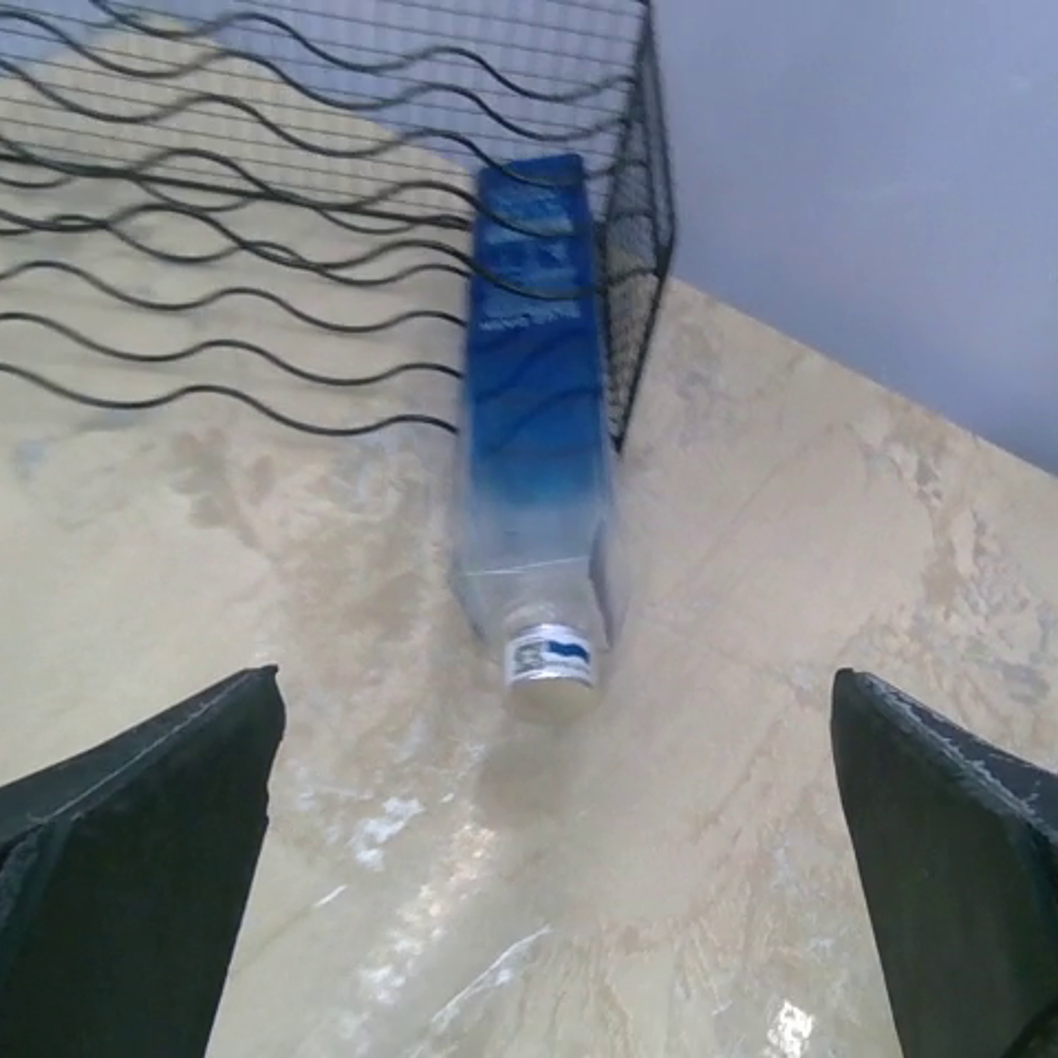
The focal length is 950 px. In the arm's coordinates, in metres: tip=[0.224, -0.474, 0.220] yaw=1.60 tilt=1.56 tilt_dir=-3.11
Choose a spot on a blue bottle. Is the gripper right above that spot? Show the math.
Blue bottle: pixel (538, 441)
Spot straight below the gripper: (461, 1034)
Error right in the picture: about 0.006 m
Error up in the picture: about 0.192 m
Picture right, in the arm's axes = (cos(yaw), sin(yaw)) = (cos(1.60), sin(1.60)) = (-0.029, 1.000)
Picture up, in the arm's axes = (-sin(yaw), cos(yaw)) = (-1.000, -0.029)
Move = error right * picture right + error up * picture up = 0.006 * (-0.029, 1.000) + 0.192 * (-1.000, -0.029) = (-0.192, 0.000) m
New position = tip + move = (0.224, -0.474) + (-0.192, 0.000) = (0.032, -0.474) m
Distance to move = sqrt((-0.192)^2 + 0.000^2) = 0.192 m
Lined up (within 0.02 m)? 0.192 >= 0.02, so no
